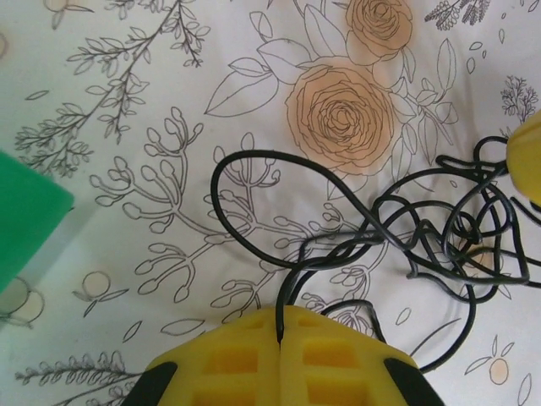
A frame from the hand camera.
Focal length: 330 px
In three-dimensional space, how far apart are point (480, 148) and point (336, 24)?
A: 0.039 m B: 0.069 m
B: 0.069 m
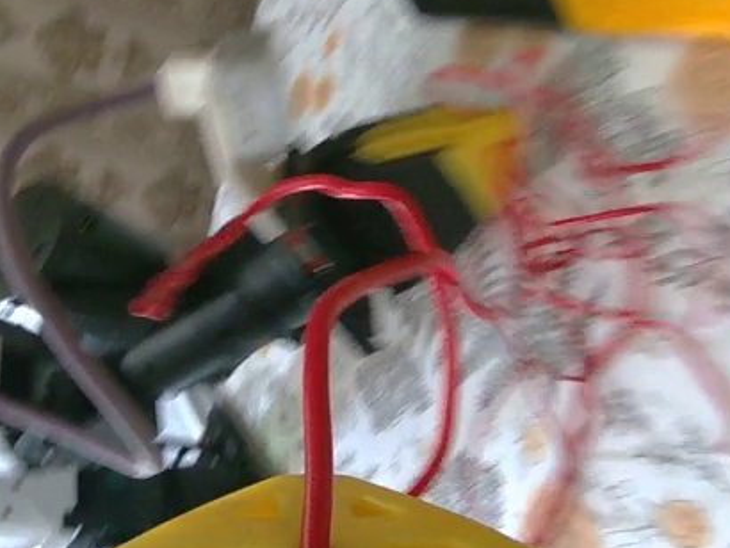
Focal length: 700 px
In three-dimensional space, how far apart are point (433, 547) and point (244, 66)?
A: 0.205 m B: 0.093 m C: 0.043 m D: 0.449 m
A: 0.205 m
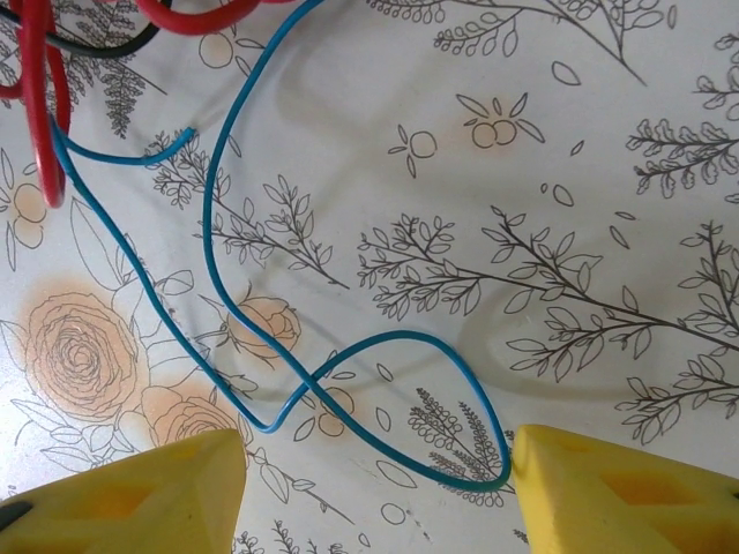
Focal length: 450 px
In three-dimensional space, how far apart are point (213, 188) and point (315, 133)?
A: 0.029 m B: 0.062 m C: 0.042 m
A: 0.029 m
